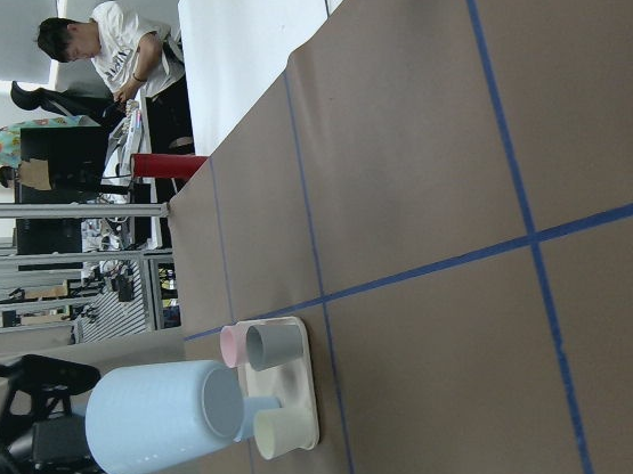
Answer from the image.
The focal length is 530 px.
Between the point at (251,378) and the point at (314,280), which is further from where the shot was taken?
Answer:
Between the point at (314,280) and the point at (251,378), the one lying at greater depth is the point at (251,378).
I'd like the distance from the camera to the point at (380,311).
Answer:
The distance from the camera to the point at (380,311) is 70.3cm.
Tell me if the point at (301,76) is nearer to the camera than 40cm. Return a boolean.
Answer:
False
